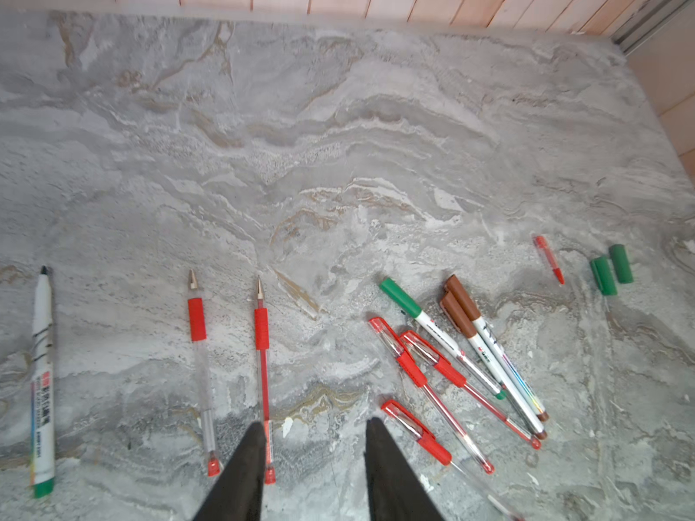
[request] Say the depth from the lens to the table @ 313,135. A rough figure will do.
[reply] 293 millimeters
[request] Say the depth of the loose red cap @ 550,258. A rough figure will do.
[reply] 344 millimeters
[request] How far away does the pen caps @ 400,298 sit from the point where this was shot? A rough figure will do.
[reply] 262 millimeters
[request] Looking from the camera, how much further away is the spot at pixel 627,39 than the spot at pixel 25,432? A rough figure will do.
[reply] 399 millimeters
